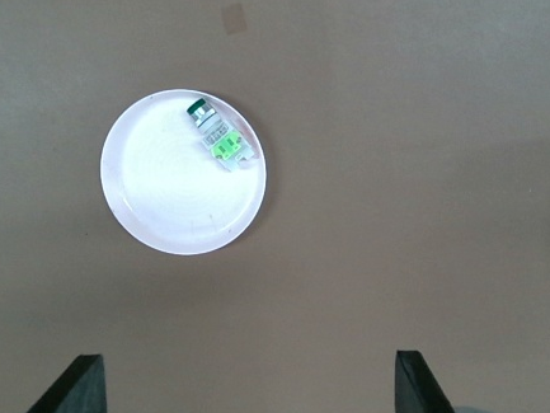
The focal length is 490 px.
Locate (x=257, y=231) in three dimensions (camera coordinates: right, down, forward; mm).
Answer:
(-20, 29, 571)

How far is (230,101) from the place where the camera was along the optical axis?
54.1cm

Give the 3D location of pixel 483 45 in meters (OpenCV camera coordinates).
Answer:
(0.223, -0.173, 0.512)

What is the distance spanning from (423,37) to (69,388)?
19.46 inches

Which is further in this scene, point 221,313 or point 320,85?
point 221,313

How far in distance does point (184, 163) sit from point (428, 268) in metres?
0.303

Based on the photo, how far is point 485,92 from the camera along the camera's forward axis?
1.712 feet

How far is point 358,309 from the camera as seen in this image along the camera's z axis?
1.911 ft

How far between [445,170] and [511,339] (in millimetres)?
218

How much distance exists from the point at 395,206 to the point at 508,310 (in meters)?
0.182

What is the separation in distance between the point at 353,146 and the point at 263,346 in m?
0.260

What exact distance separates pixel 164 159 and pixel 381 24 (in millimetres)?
281

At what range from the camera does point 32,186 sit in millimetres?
577

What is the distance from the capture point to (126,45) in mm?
536

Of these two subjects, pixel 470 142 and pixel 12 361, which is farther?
pixel 12 361

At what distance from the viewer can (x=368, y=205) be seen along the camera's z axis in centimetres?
55.6

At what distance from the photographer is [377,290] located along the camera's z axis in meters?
0.576

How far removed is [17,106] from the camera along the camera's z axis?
0.559 metres

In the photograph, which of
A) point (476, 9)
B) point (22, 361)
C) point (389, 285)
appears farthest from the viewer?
point (22, 361)

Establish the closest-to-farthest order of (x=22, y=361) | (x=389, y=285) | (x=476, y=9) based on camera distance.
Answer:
1. (x=476, y=9)
2. (x=389, y=285)
3. (x=22, y=361)

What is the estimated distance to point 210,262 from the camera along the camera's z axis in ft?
1.911

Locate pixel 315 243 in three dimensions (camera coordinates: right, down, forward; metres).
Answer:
(0.047, 0.042, 0.569)
